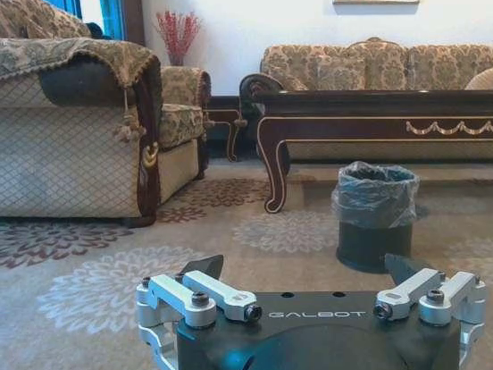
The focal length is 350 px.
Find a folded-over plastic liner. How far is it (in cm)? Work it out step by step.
Pixel: (371, 196)
Edges: (333, 191), (413, 199)
Span in the image = √((413 - 333)² + (199 - 191)²) = 80 px
Physical span ≈ 21.9 cm
Depth = focal length × physical span / span in the image = 350 × 21.9 / 80 = 95.8 cm
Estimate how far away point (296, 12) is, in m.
3.272
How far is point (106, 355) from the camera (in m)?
0.669
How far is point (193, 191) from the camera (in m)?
1.874
